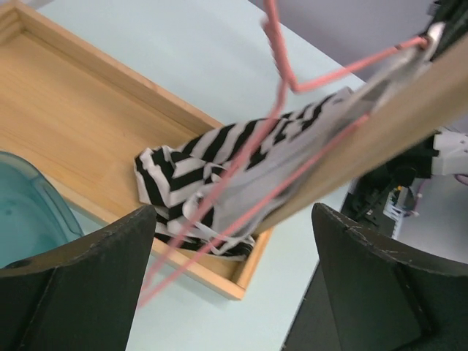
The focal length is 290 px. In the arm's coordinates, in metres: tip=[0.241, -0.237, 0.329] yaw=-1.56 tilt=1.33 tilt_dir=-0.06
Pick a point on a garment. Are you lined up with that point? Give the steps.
Garment: pixel (174, 178)
Spot straight below the gripper: (179, 277)
Gap right in the image ≈ -0.024 m
Gap up in the image ≈ 0.130 m
Image right, in the arm's axes = (cos(yaw), sin(yaw)) = (cos(-1.56), sin(-1.56)) = (0.011, -1.000)
Image up, in the arm's axes = (-sin(yaw), cos(yaw)) = (1.000, 0.011)
Move = gap right × image right + gap up × image up = -0.024 × (0.011, -1.000) + 0.130 × (1.000, 0.011) = (0.130, 0.025) m
Target = tip + move = (0.241, -0.237) + (0.130, 0.025) = (0.371, -0.212) m
Distance to move = √(0.130² + 0.025²) = 0.132 m
Lined up (within 0.02 m)? 0.132 ≥ 0.02, so no
